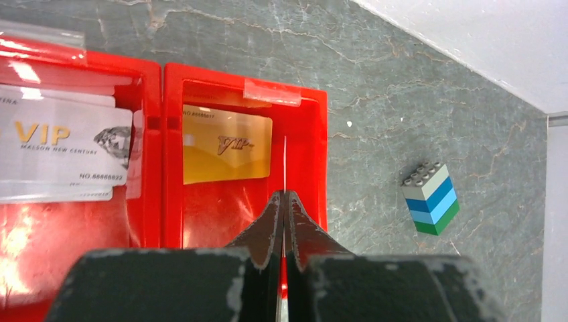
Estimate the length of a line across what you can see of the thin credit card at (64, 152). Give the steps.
Physical size ≈ 5.3 cm
Edge pixels: (63, 182), (66, 101)
Size in the image = √((66 - 63)² + (182 - 101)²) = 81 px
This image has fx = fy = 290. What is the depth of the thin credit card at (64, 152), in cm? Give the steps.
Depth = focal length · physical size / size in the image = 290 · 5.3 / 81 = 19.0 cm
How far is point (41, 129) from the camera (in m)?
0.180
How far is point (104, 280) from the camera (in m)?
0.031
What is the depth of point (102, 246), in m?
0.211
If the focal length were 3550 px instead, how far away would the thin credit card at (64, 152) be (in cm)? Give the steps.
Depth = focal length · physical size / size in the image = 3550 · 5.3 / 81 = 232.3 cm
